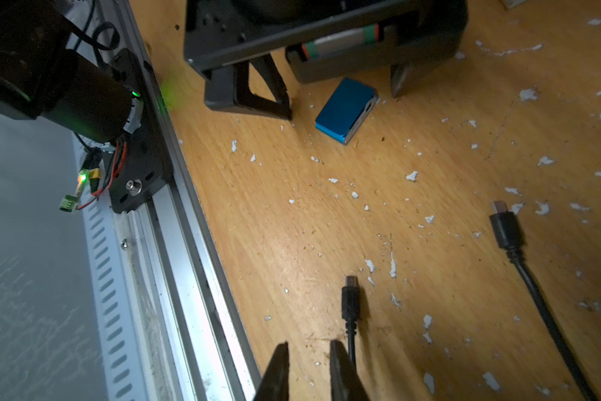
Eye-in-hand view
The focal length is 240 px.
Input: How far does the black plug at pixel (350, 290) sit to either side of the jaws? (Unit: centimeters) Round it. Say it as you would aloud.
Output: Right by three centimetres.
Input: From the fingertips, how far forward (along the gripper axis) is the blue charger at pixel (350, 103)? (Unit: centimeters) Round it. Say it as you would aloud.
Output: Fourteen centimetres.
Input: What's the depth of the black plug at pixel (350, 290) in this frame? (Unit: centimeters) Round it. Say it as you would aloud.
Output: Fifteen centimetres.
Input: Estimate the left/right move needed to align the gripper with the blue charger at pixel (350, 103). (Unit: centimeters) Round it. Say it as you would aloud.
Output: Right by three centimetres.
